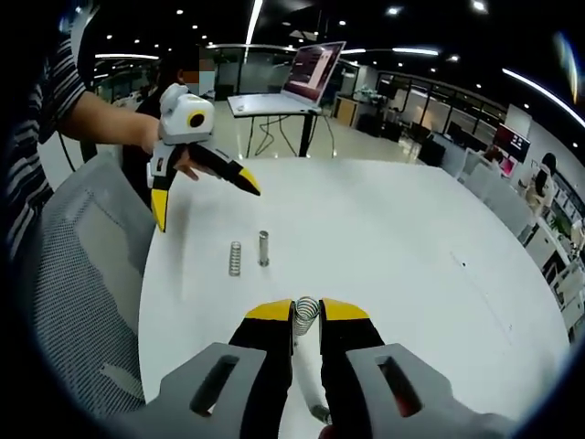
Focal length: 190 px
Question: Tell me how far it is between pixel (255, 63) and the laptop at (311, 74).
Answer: 534.7 cm

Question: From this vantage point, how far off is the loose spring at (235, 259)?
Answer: 25.9 cm

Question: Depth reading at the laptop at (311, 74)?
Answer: 53.1 cm

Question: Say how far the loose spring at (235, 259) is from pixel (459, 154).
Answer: 449.1 cm

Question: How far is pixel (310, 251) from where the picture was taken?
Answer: 29.8 cm

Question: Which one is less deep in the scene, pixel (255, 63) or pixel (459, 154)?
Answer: pixel (459, 154)

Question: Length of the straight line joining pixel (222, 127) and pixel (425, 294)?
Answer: 380.5 cm

